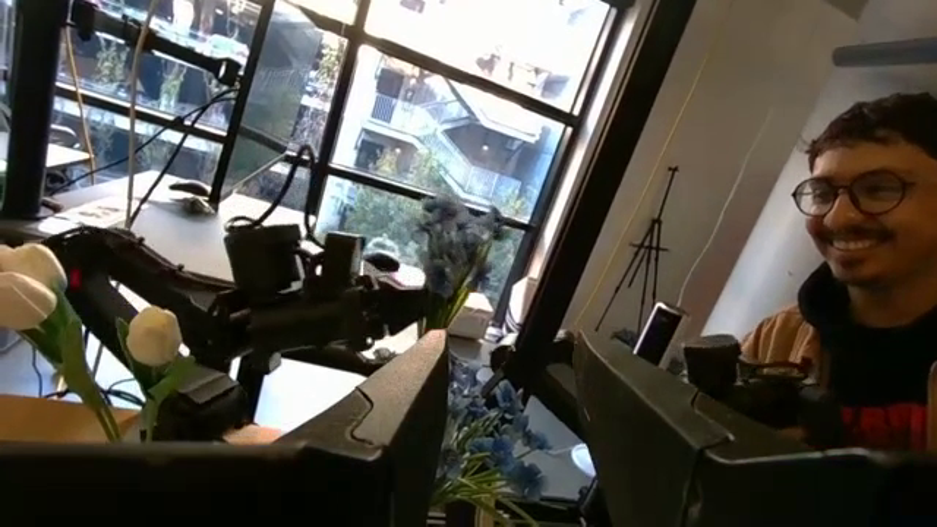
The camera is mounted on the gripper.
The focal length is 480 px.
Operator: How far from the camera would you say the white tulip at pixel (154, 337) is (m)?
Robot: around 0.329 metres
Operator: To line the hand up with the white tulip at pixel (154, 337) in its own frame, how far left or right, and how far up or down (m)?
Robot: 0.234 metres left, then 0.103 metres down
